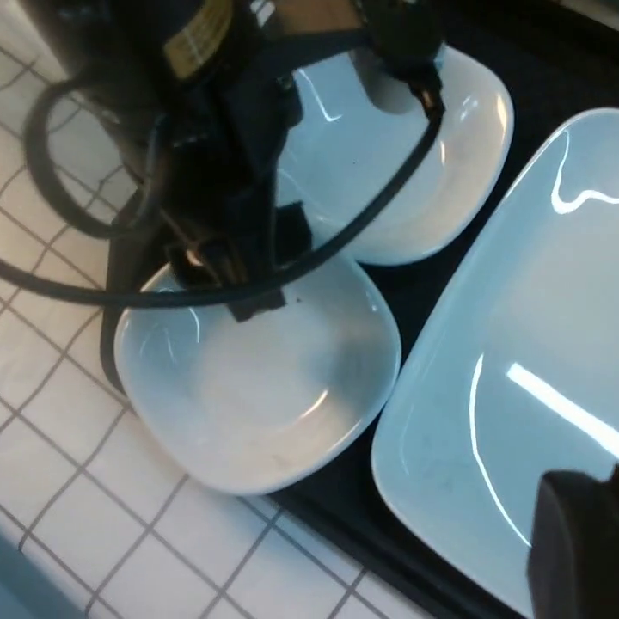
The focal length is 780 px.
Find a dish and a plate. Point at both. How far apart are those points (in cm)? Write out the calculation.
Dish: at (257, 394), depth ~ 38.9 cm
Plate: at (352, 140), depth ~ 41.8 cm
Gap in the image plane ~ 14.2 cm
Depth gap = 41.8 - 38.9 = 2.9 cm
Straight-line distance = sqrt(gap in the image plane**2 + depth gap**2) = sqrt(14.2**2 + 2.9**2) = 14.5 cm
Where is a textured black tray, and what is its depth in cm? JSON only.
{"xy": [574, 67], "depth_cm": 42.1}
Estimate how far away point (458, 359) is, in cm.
37.9
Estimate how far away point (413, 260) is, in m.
0.38
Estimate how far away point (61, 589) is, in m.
0.38
